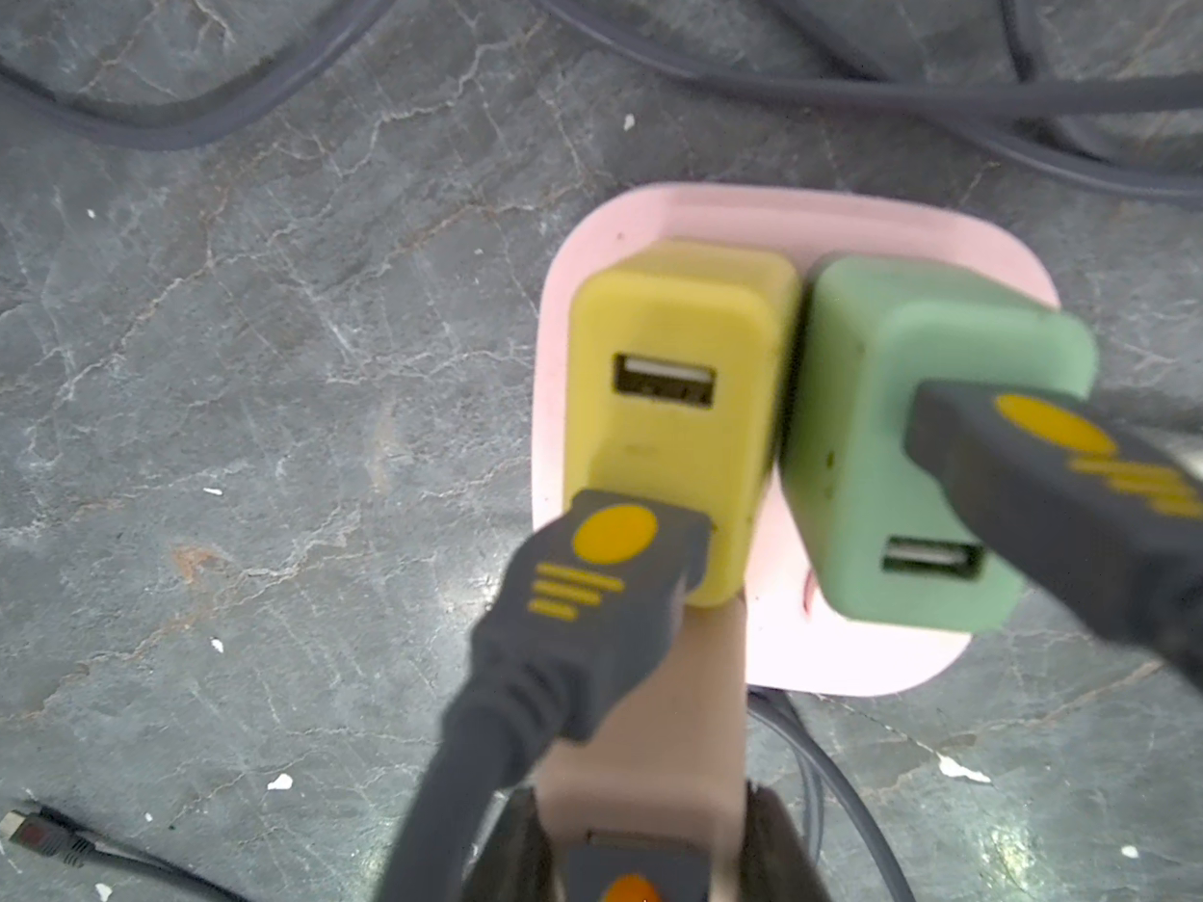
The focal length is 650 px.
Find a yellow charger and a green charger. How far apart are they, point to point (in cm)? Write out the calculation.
Yellow charger: at (684, 318), depth ≈ 7.6 cm
Green charger: at (902, 322), depth ≈ 7.6 cm
Difference in the image plane ≈ 2.6 cm
Depth difference = 7.6 - 7.6 = 0.0 cm
Distance = sqrt(difference in the image plane^2 + depth difference^2) = sqrt(2.6^2 + 0.0^2) = 2.6 cm
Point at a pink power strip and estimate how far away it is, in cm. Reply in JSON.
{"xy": [812, 651], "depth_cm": 14.1}
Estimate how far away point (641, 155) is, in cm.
14.0
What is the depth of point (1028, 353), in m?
0.07
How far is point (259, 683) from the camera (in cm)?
21.0
